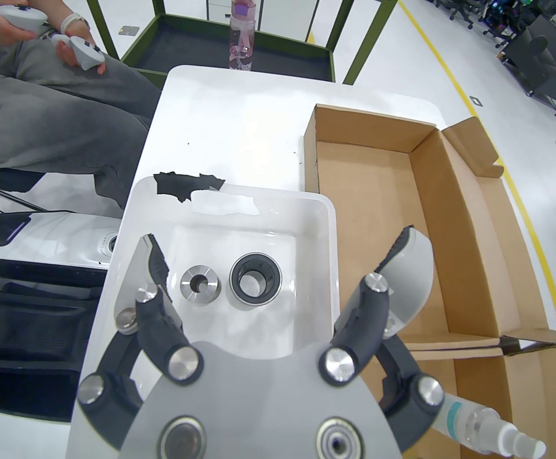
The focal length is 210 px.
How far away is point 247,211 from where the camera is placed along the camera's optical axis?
0.810 ft

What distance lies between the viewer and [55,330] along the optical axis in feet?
1.523

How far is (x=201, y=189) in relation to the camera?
0.209 m

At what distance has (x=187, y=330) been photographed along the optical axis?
0.242 m

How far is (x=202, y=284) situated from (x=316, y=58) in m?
0.912

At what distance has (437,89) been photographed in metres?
1.625

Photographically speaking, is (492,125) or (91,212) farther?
(492,125)

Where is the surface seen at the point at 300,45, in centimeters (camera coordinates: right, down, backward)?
(11.2, -65.7, -74.5)

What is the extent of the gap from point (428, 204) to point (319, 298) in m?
0.268

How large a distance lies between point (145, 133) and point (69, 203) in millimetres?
654

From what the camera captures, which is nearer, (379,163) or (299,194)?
(299,194)

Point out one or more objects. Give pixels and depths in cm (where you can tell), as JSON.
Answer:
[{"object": "white tray", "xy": [330, 209], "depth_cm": 21.2}, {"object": "black-rimmed ring", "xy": [255, 277]}]

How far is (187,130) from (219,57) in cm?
55.4

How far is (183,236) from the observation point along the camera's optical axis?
283 millimetres

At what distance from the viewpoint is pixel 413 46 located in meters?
1.867

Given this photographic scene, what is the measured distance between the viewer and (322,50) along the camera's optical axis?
0.748 m

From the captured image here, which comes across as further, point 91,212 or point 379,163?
point 91,212

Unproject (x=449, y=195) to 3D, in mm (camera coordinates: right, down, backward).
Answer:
(269, -40, -298)
